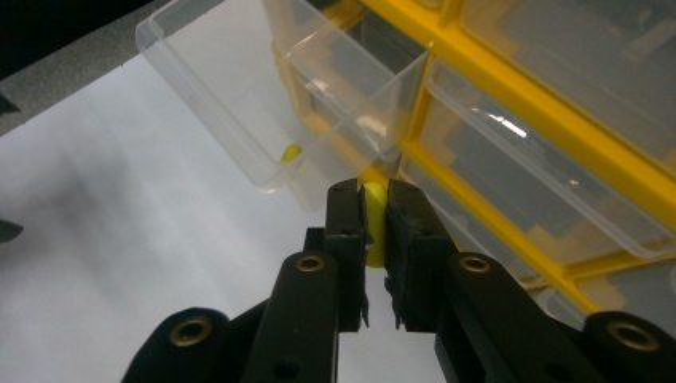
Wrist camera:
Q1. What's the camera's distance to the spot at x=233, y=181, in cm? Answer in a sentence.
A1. Its depth is about 36.0 centimetres.

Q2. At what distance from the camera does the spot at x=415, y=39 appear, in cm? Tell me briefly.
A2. Depth: 15.5 centimetres.

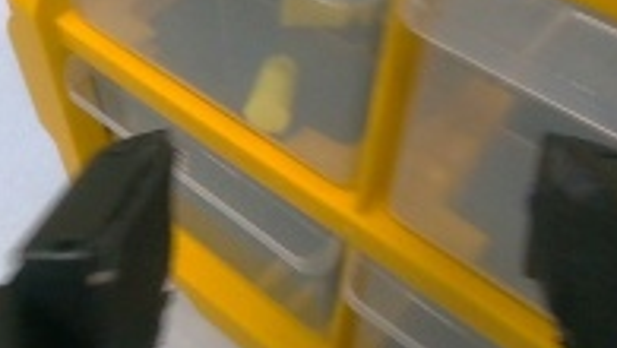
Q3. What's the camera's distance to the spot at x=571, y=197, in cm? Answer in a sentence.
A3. Its depth is about 9.0 centimetres.

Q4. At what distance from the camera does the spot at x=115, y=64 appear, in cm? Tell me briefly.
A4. Depth: 20.9 centimetres.

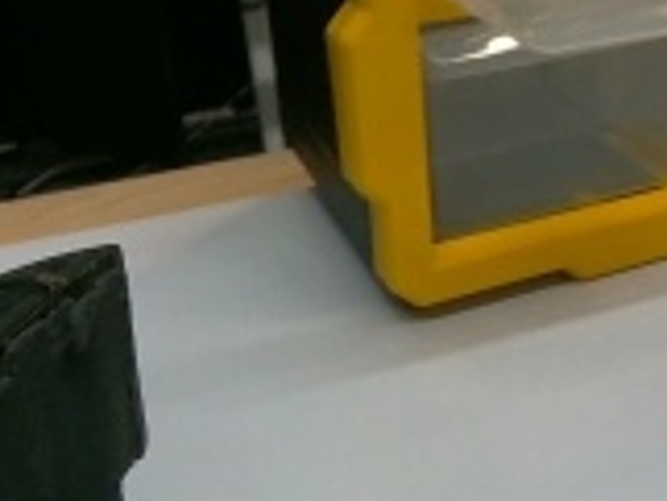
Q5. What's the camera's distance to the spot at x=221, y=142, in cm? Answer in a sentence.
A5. Its depth is about 191.3 centimetres.

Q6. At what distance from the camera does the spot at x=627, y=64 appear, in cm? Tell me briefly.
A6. Depth: 31.8 centimetres.

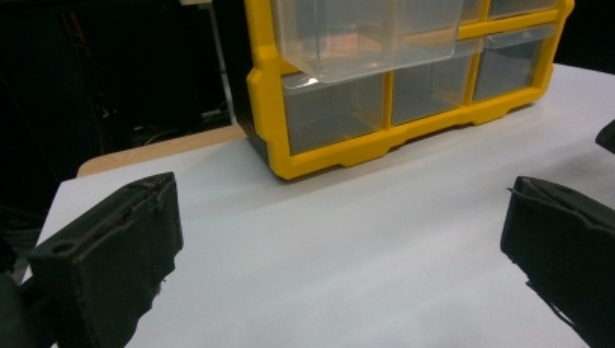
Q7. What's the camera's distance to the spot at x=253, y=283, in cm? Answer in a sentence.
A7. Its depth is about 22.9 centimetres.

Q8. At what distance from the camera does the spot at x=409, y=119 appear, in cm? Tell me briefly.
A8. Depth: 37.5 centimetres.

